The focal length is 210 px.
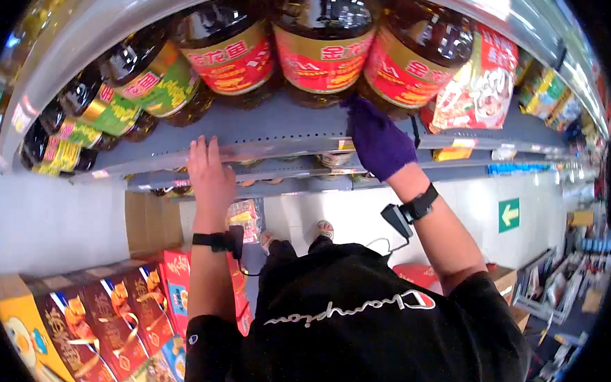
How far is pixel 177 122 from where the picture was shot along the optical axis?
0.43 meters

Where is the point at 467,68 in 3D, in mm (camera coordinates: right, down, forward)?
(348, -254, 294)

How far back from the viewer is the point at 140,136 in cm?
43.5

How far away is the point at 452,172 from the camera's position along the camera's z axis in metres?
1.17

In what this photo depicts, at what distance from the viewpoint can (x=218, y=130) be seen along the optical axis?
457 mm

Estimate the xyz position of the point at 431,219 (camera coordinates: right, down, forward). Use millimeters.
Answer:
(213, 49, 311)

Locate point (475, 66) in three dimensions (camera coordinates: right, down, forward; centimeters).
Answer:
(37.3, -26.5, 28.8)

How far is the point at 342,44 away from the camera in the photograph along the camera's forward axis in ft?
0.69

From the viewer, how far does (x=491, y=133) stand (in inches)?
16.59

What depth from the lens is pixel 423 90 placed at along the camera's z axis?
0.27 m

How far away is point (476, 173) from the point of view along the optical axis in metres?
1.19

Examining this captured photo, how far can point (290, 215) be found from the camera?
1.36 meters
